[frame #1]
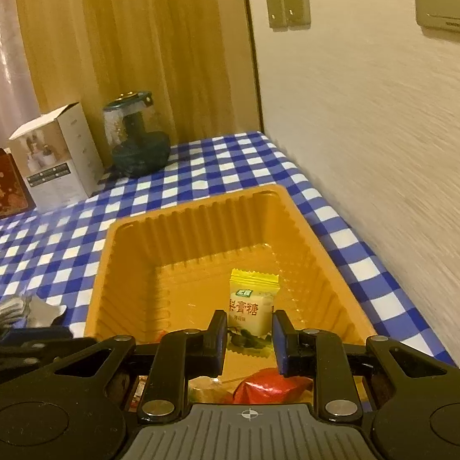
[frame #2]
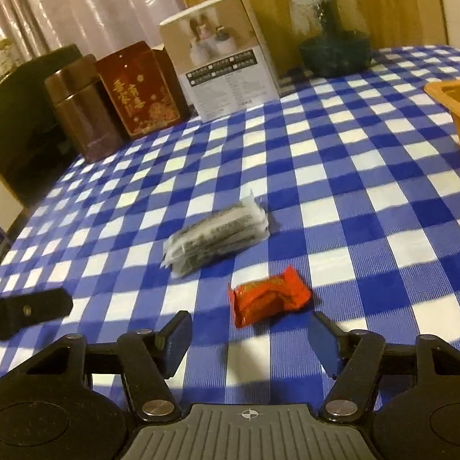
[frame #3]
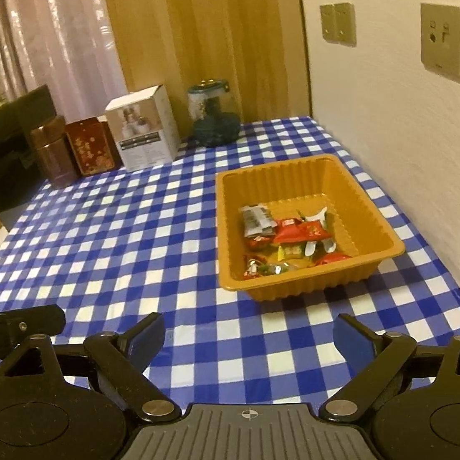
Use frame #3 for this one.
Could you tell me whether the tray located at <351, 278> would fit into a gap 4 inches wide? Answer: No
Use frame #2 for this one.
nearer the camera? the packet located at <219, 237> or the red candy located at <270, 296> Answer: The red candy
